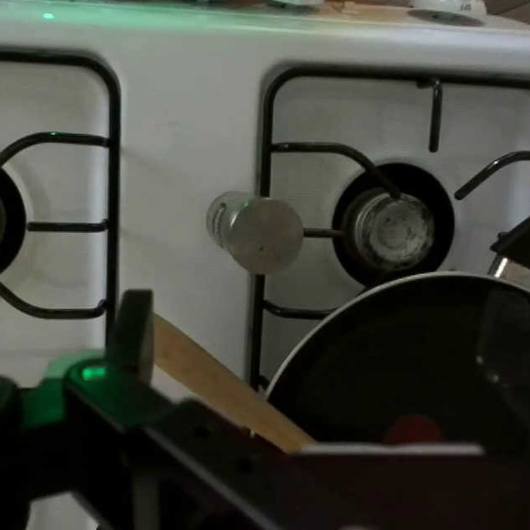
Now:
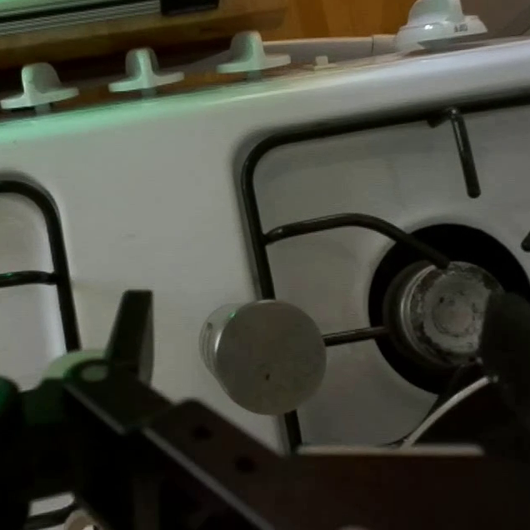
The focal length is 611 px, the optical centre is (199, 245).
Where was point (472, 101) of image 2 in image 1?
[454, 74]
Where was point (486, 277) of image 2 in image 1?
[424, 210]
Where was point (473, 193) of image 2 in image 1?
[432, 149]
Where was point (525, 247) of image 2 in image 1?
[457, 196]
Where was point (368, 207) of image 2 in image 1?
[354, 139]
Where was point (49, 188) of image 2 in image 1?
[116, 71]
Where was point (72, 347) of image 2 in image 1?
[112, 197]
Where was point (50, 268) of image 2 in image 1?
[106, 135]
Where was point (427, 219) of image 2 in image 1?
[394, 157]
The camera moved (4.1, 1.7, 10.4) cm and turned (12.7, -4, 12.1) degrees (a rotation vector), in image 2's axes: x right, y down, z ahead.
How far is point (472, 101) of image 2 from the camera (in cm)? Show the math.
Same point in image 1: (454, 74)
Lens distortion: small
With the camera's turn undone = (454, 74) rotated by (-12.7, 4, -12.1) degrees = (465, 157)
Disparity in y = 157 − 101 = 56 px
Pixels from centre = 157 − 245 = -88 px
Depth = (focal length × move down − pixels from centre × move ahead) / disparity = (611 × 1.7 − (-88) × 10.4) / 56 = (1038.7 − (-915.2)) / 56 = 1953.9 / 56 = 34.9 cm
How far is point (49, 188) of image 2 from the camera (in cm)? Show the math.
Same point in image 1: (116, 71)
Lens distortion: small
With the camera's turn undone = (116, 71) rotated by (-12.7, 4, -12.1) degrees = (142, 227)
Disparity in x = 142 − 49 = 93 px
Pixels from centre = 142 − 199 = -57 px
Depth = (focal length × move right − pixels from centre × move ahead) / disparity = (611 × 4.1 − (-57) × 10.4) / 93 = (2505.1 − (-592.8)) / 93 = 3097.9 / 93 = 33.3 cm
